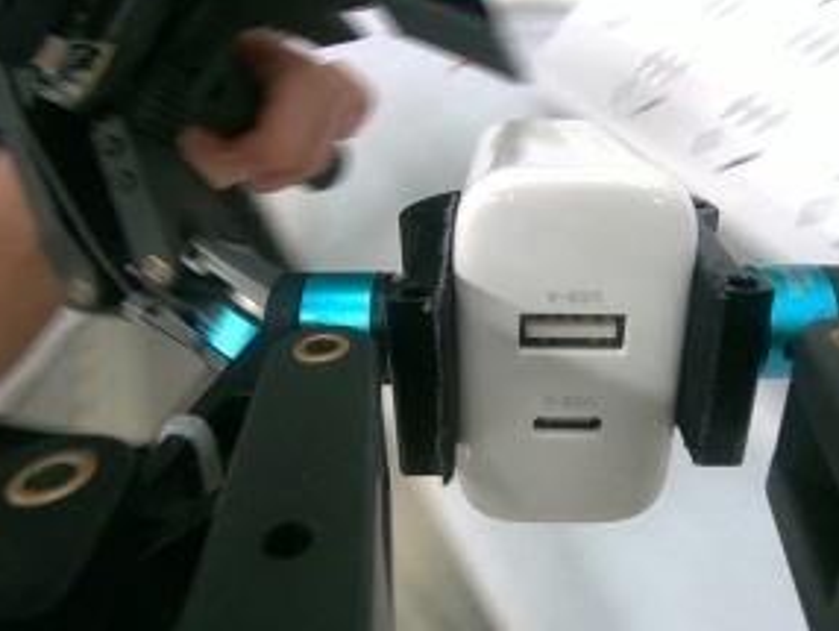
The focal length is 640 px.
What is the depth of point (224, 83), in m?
0.199
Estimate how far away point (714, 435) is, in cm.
9.0
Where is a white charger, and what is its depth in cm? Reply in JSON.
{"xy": [576, 215], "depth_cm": 8.6}
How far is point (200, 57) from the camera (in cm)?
17.2
